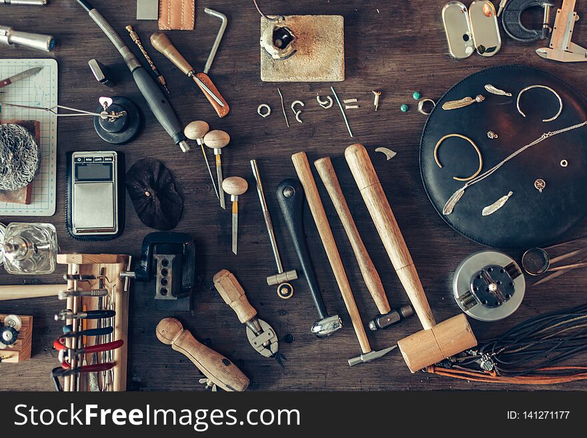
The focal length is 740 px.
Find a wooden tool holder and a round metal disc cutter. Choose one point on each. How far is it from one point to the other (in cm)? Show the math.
Wooden tool holder: at (93, 303), depth ≈ 93.4 cm
Round metal disc cutter: at (488, 285), depth ≈ 92.6 cm
Offset in the image plane ≈ 49.5 cm
Depth offset = 93.4 - 92.6 = 0.8 cm
Total distance = sqrt(offset in the image plane^2 + depth offset^2) = sqrt(49.5^2 + 0.8^2) = 49.5 cm
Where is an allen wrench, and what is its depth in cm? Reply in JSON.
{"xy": [217, 37], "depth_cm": 96.8}
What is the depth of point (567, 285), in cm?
95.5
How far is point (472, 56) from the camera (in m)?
0.96
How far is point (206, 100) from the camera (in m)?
0.97
